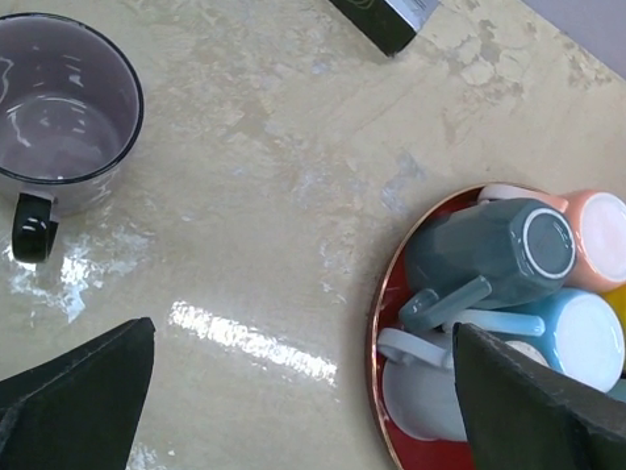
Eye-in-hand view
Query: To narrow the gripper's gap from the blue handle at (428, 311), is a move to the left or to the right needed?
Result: right
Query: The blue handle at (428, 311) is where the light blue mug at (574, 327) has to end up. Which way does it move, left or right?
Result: left
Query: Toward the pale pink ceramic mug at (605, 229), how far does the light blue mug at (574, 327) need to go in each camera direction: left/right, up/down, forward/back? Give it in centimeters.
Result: right 4.0, up 7.1 and forward 3.1
